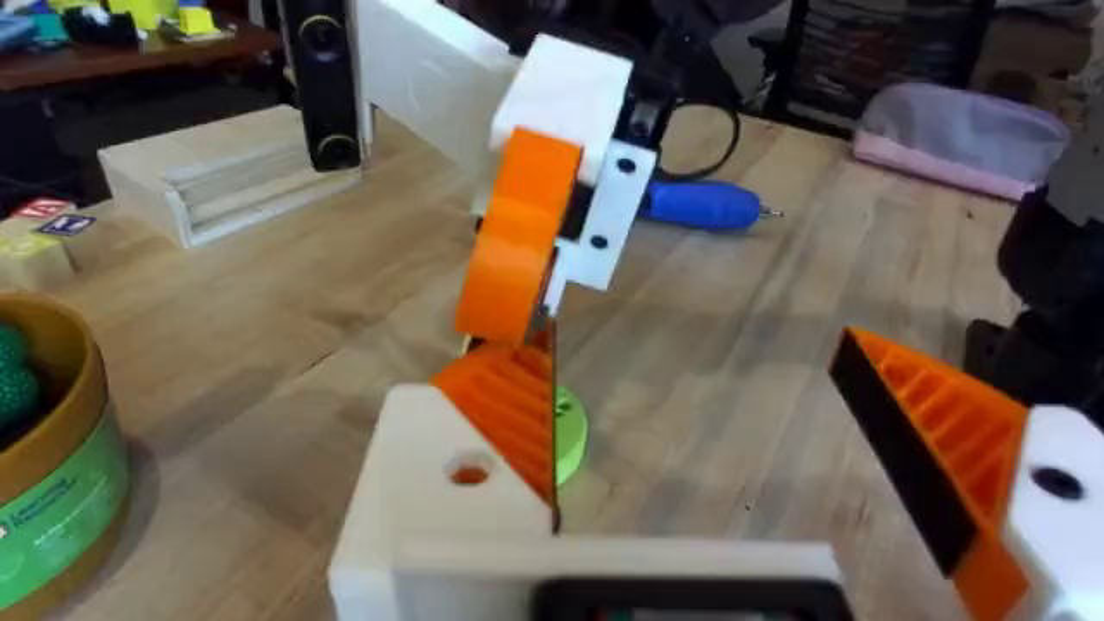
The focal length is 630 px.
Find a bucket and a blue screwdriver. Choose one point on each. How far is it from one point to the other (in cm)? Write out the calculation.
Bucket: at (62, 449), depth ≈ 25.3 cm
Blue screwdriver: at (711, 206), depth ≈ 60.3 cm
Gap across the image ≈ 38.7 cm
Depth gap = 60.3 - 25.3 = 35.0 cm
Distance = √(gap across the image² + depth gap²) = √(38.7² + 35.0²) = 52.2 cm
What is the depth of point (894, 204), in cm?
71.9
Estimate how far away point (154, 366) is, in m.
0.415
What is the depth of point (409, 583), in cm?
8.9
